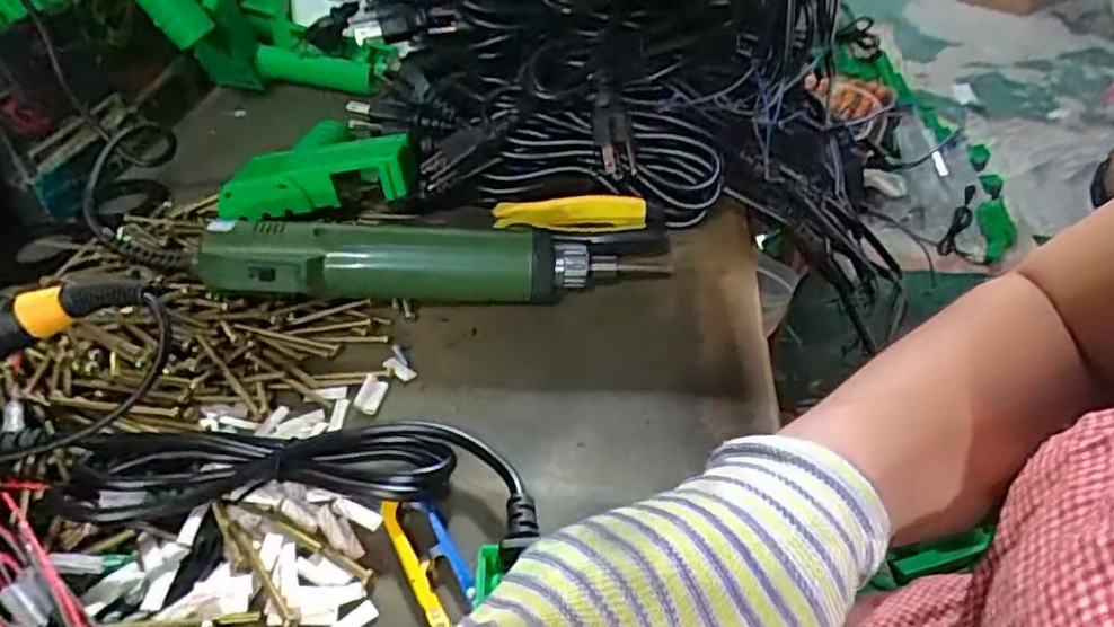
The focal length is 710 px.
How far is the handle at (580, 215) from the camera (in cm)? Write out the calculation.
Opposite edges: (492, 213), (649, 213)
Physical span across the line of sight ≈ 9.8 cm
Apparent span = 649 - 492 = 157 px
Depth = focal length × physical span / apparent span = 710 × 9.8 / 157 = 44.3 cm
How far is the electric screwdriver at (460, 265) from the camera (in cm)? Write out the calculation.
Opposite edges: (193, 257), (670, 272)
Physical span across the line of sight ≈ 25.8 cm
Apparent span = √((670 - 193)² + (272 - 257)²) = 477 px
Depth = focal length × physical span / apparent span = 710 × 25.8 / 477 = 38.4 cm
